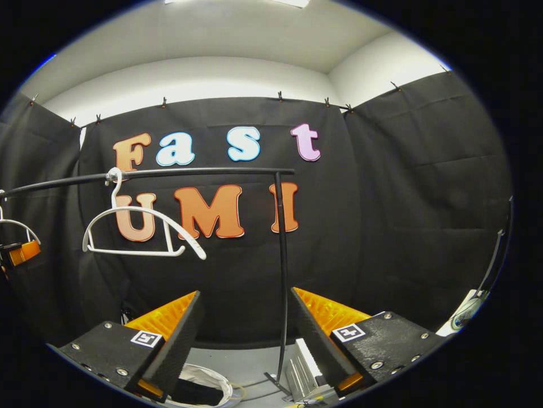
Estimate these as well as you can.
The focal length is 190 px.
[request] Depth estimate for point column 292, row 195, please. Answer in centimeters. Tell me briefly.
[reply] Roughly 110.8 centimeters from the viewpoint.
[request] What is the distance between the camera and point column 143, row 145 in centimeters? Tell me briefly.
[reply] 91.6 centimeters.
[request] Could you check which is nearer to the camera, point column 220, row 320 or point column 356, row 248? Tell me briefly.
[reply] Looks like point column 220, row 320.
[request] Of point column 225, row 129 and point column 306, row 80, which has the smaller depth? Tell me briefly.
[reply] Closer: point column 225, row 129
[request] Measure how far point column 143, row 145 and point column 306, row 80 are from each other. Answer in centimeters. Tell me briefly.
[reply] Around 183.8 centimeters, point to point.
[request] Where along the depth axis is point column 362, row 284, counting from the camera in centimeters? Tell me briefly.
[reply] Depth: 112.8 centimeters.
